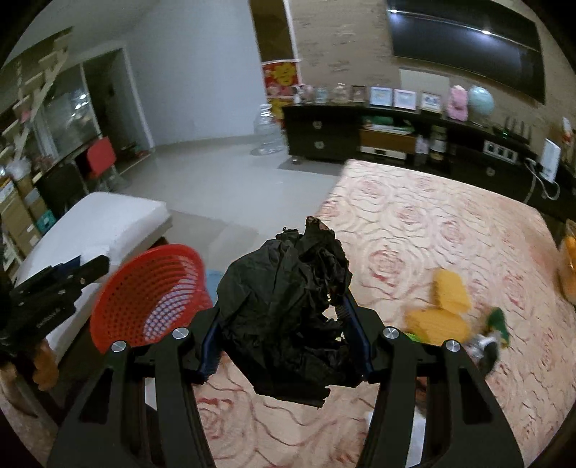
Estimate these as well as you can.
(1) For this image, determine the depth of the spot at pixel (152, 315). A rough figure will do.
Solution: 35 centimeters.
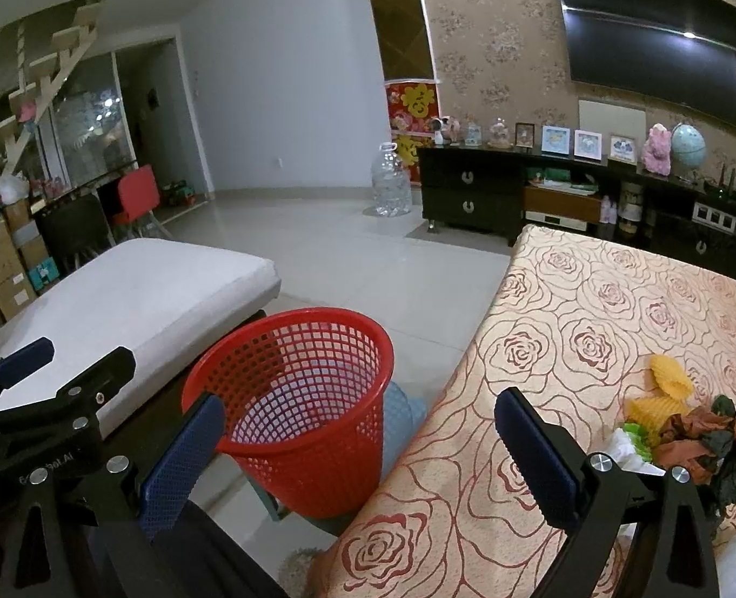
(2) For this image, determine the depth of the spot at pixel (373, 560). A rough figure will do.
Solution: 19 centimeters.
